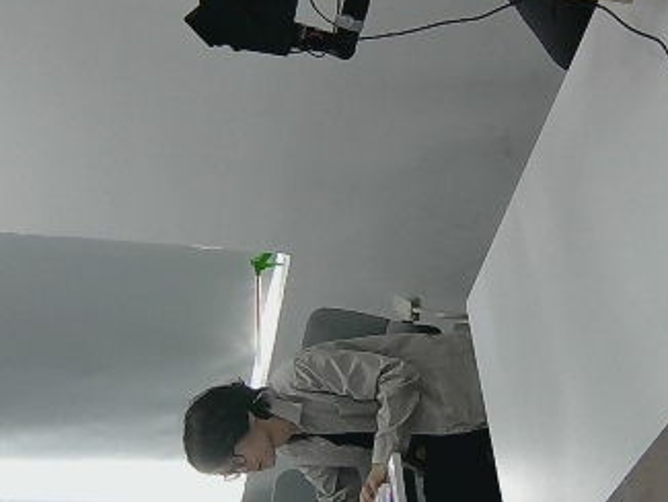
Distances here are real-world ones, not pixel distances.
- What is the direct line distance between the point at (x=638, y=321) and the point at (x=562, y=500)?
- 32 centimeters
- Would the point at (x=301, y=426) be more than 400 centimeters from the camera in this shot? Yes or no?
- no
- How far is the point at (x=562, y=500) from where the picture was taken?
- 130 centimeters
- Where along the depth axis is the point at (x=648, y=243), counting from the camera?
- 112 centimeters
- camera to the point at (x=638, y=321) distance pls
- 113 centimeters
